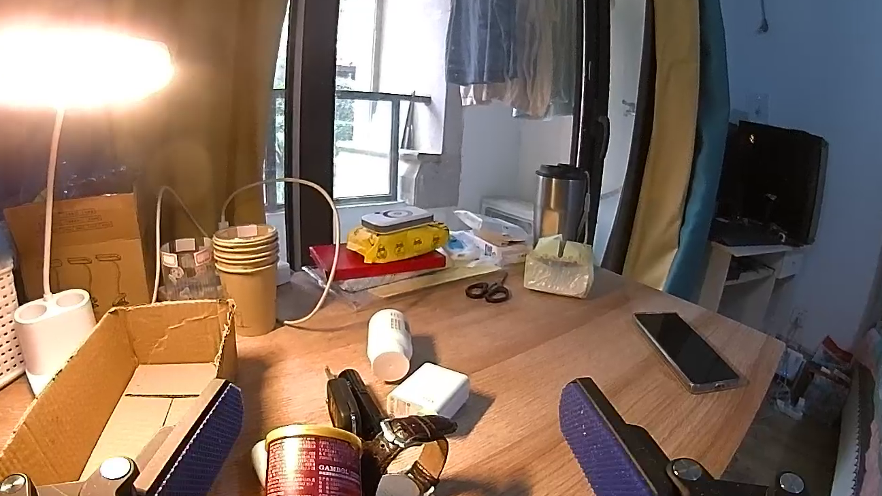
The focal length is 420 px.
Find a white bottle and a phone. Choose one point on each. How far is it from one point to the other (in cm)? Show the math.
White bottle: pixel (388, 343), depth ≈ 37.2 cm
Phone: pixel (683, 352), depth ≈ 38.3 cm
Offset in the image plane ≈ 32.7 cm
Depth offset = 38.3 - 37.2 = 1.1 cm
Distance = √(offset in the image plane² + depth offset²) = √(32.7² + 1.1²) = 32.7 cm
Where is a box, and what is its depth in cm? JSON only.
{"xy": [134, 388], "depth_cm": 32.1}
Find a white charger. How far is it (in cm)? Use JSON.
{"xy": [429, 388], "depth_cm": 32.6}
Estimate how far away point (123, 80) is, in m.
0.25
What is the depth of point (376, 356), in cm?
36.3
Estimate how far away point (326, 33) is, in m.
0.63
